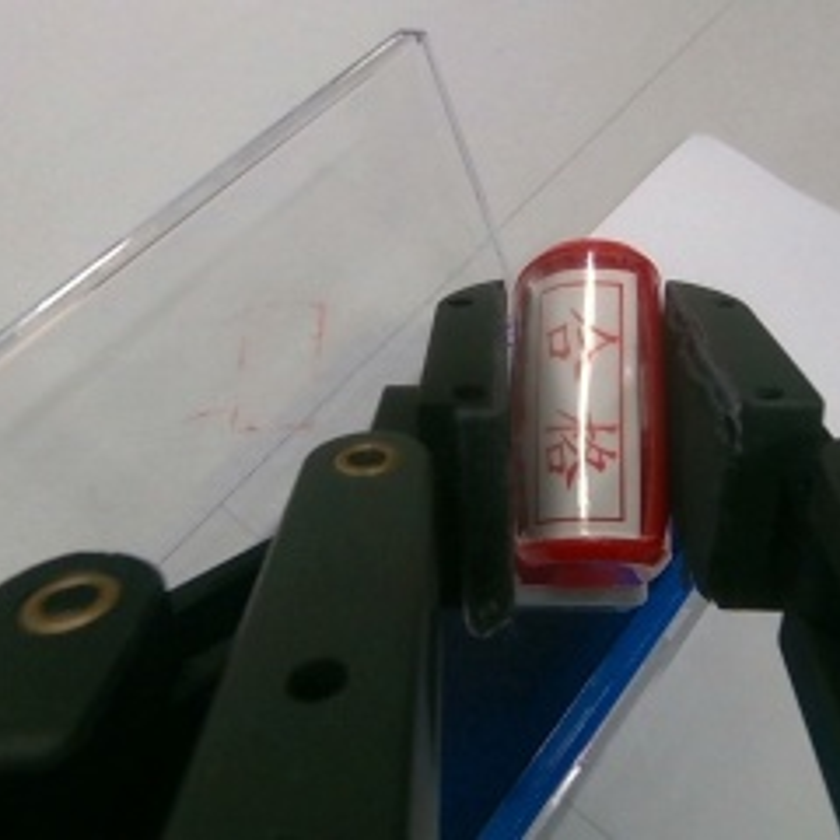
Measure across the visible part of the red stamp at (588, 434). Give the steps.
Actual size ≈ 5.2 cm
Opposite edges: (583, 239), (594, 599)
Size in the image = sqrt((594 - 583)^2 + (599 - 239)^2) = 360 px
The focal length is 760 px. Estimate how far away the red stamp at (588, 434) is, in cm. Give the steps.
Distance = focal length * actual size / size in the image = 760 * 5.2 / 360 = 11.0 cm
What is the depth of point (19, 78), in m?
0.270
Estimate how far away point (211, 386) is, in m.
0.222
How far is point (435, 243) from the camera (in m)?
0.249
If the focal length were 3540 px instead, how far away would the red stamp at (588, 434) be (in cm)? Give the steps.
Distance = focal length * actual size / size in the image = 3540 * 5.2 / 360 = 51.1 cm
